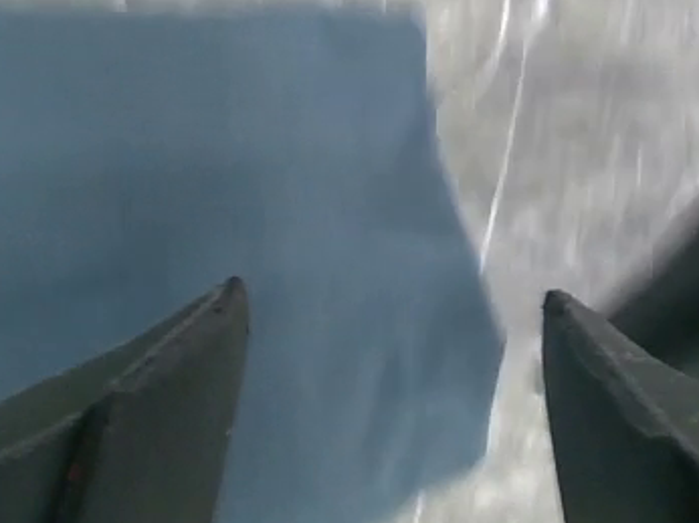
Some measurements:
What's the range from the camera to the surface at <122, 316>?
0.288 m
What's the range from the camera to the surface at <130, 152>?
0.284 m
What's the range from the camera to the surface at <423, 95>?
0.365 m
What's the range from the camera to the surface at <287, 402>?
0.334 m
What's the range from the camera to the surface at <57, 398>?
0.095 m
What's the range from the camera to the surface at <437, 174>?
0.374 m
